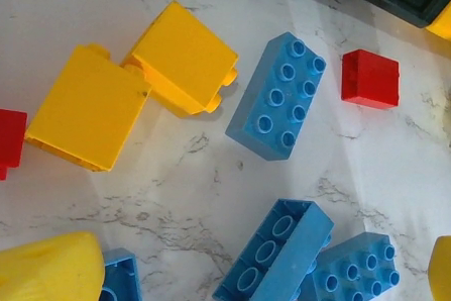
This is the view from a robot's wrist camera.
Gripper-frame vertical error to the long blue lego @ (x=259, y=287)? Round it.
down 0.08 m
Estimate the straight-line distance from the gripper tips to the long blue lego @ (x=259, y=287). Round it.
approx 0.09 m
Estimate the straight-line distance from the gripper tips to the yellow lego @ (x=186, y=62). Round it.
approx 0.10 m
